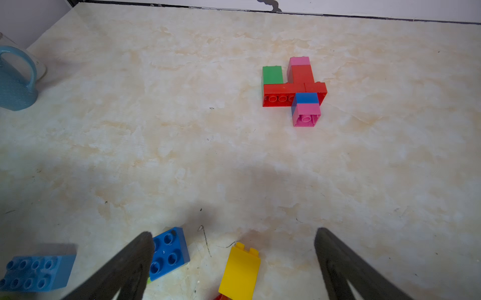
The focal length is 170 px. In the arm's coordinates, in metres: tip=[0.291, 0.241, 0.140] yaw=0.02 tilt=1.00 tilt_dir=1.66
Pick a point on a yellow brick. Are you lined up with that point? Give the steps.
Yellow brick: pixel (238, 283)
Where the gripper would land if lowered vertically: (246, 245)
Offset right in the image ≈ -0.008 m
Offset up in the image ≈ -0.031 m
Image right, in the arm's axes = (cos(yaw), sin(yaw)) = (cos(0.02), sin(0.02)) = (1.000, 0.020)
Image up, in the arm's axes = (-sin(yaw), cos(yaw)) = (-0.020, 1.000)
Move = offset right × image right + offset up × image up = -0.008 × (1.000, 0.020) + (-0.031) × (-0.020, 1.000) = (-0.007, -0.031) m
New position = tip + move = (0.291, 0.241) + (-0.007, -0.031) = (0.284, 0.210) m
Length of the move = √((-0.007)² + (-0.031)²) = 0.032 m
Lined up (within 0.02 m)? 0.032 ≥ 0.02, so no
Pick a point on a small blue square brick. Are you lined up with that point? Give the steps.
Small blue square brick: pixel (171, 253)
Where the gripper would land if lowered vertically: (246, 245)
Offset right in the image ≈ -0.066 m
Offset up in the image ≈ -0.008 m
Image right, in the arm's axes = (cos(yaw), sin(yaw)) = (cos(0.02), sin(0.02)) = (1.000, 0.020)
Image up, in the arm's axes = (-sin(yaw), cos(yaw)) = (-0.020, 1.000)
Move = offset right × image right + offset up × image up = -0.066 × (1.000, 0.020) + (-0.008) × (-0.020, 1.000) = (-0.066, -0.009) m
New position = tip + move = (0.291, 0.241) + (-0.066, -0.009) = (0.225, 0.232) m
Length of the move = √((-0.066)² + (-0.009)²) = 0.067 m
Lined up (within 0.02 m)? 0.067 ≥ 0.02, so no
